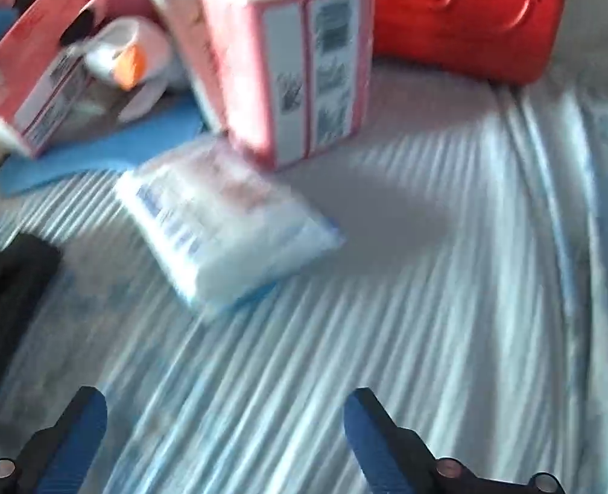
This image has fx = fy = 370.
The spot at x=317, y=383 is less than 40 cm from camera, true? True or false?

True

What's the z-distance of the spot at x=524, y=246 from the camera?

19.1 cm

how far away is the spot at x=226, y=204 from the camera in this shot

17.2 cm

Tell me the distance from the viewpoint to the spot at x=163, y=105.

25.0 cm

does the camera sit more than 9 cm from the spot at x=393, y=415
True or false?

True

